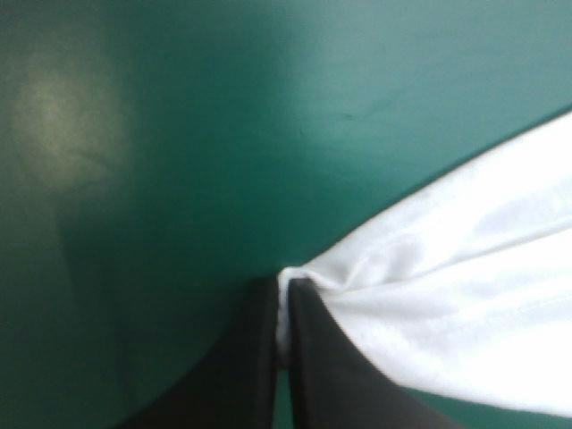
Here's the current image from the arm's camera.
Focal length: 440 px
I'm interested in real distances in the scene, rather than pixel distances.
The straight-line distance between pixel (410, 116) and pixel (407, 265) is 3.8 cm.
From pixel (428, 215) to pixel (393, 316) it is 3.0 cm.
Pixel (393, 316) has a depth from the camera of 11.8 cm.
Out of pixel (147, 409) and pixel (231, 315), the one further from the camera is pixel (231, 315).
The camera depth at pixel (428, 215) is 11.0 cm.
The range from the camera to pixel (410, 116) is 10.2 cm.
